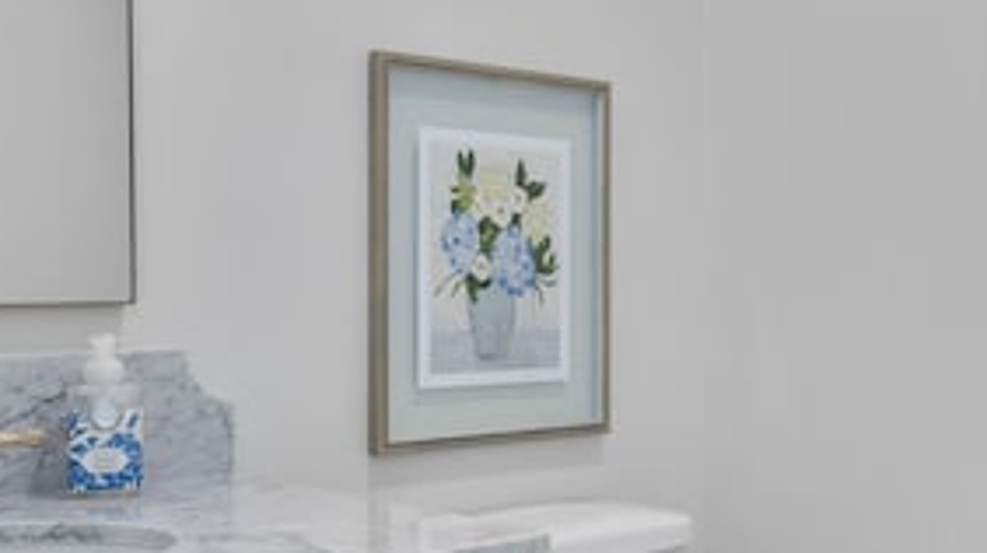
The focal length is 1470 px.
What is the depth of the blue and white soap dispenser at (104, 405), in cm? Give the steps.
Opposite edges: (104, 334), (104, 496)
Physical span ≈ 17.1 cm
Span in the image = 496 − 334 = 162 px
Distance = focal length × physical span ÷ span in the image = 1470 × 17.1 ÷ 162 = 155.2 cm
